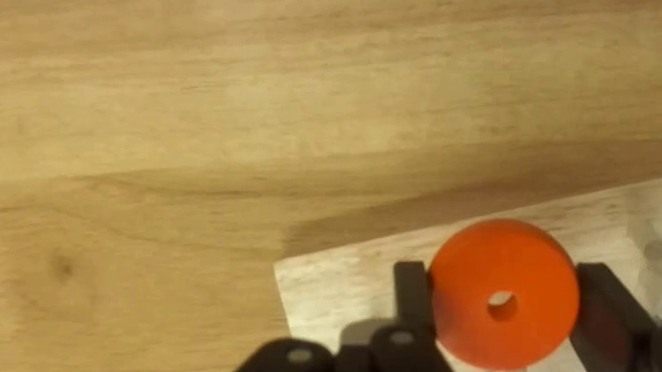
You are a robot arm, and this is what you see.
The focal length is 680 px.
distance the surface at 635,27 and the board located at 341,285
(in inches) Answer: 4.5 in.
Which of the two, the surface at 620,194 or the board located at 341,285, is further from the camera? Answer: The board located at 341,285.
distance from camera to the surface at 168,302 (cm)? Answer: 24.1 cm.
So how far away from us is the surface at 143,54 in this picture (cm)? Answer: 23.0 cm.
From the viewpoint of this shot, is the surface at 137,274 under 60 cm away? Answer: Yes.
